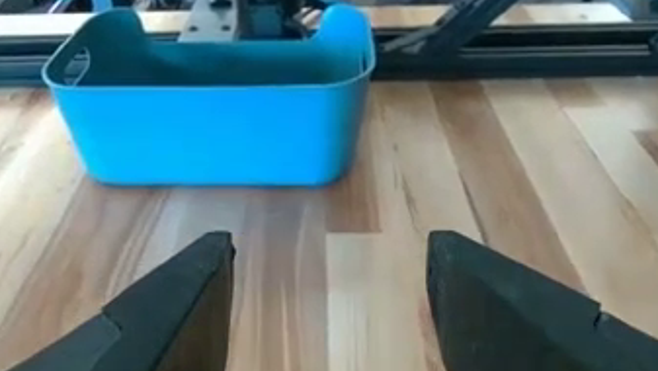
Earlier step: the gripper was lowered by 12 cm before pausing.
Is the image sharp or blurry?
Slightly blurry
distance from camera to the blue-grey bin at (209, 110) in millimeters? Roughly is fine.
Around 361 millimeters.
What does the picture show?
A bright blue plastic bin sits on a wooden surface in front of a dark metal frame, with two black gripper fingers in the foreground.
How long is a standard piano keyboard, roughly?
A standard 88-key piano keyboard is about 122 cm long.
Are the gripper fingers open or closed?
The gripper fingers are open.
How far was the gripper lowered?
It was lowered by 12 cm.
